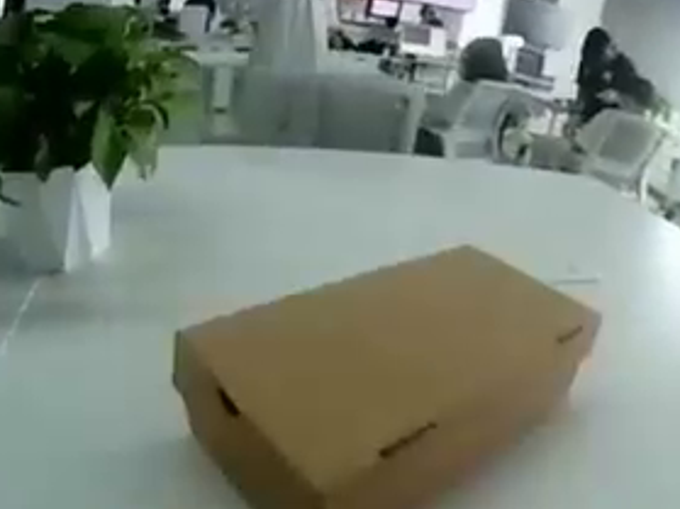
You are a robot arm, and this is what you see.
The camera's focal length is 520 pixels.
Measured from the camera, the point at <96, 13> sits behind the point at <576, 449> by 0.060m.
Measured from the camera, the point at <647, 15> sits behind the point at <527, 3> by 1.575m.
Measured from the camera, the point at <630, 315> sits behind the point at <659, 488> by 0.261m.
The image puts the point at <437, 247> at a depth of 0.703m.
